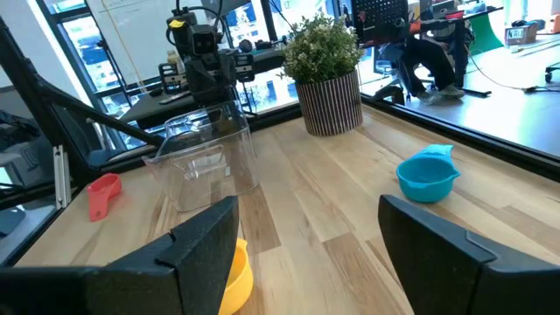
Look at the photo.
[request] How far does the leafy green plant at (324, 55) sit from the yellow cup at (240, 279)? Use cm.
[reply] 41.6 cm
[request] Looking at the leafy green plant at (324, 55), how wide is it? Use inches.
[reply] 5.5 in
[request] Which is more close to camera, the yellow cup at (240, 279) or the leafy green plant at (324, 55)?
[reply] The yellow cup
